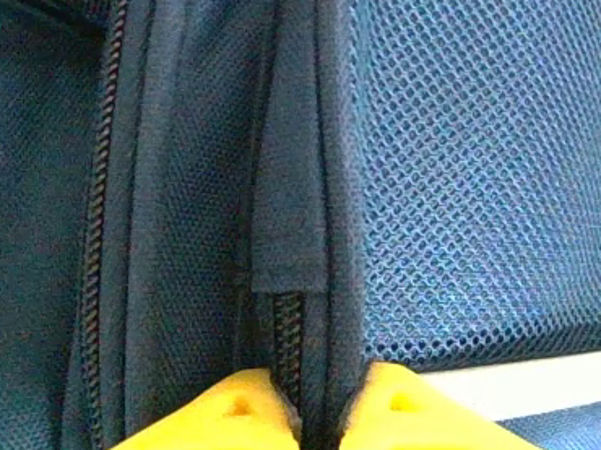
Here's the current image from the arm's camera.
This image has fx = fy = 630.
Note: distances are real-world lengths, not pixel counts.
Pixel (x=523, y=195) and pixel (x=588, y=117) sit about 0.03 metres from each other.
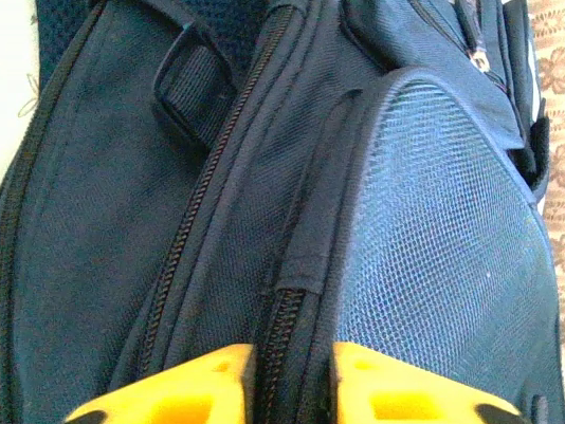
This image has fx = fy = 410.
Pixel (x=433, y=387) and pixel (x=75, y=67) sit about 0.13 metres from each other.
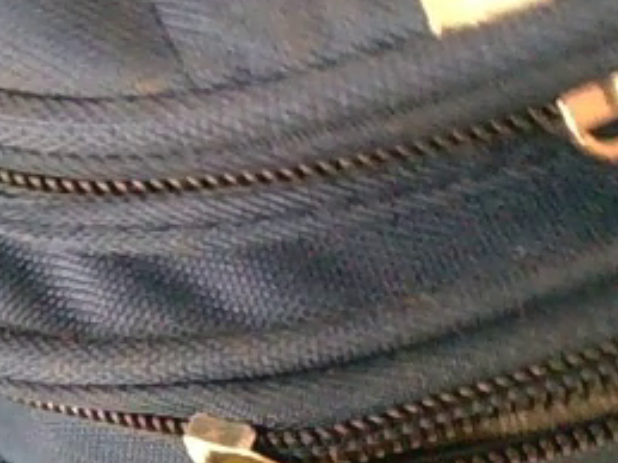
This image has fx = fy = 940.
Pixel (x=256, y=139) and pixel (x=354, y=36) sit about 0.01 metres from each other.
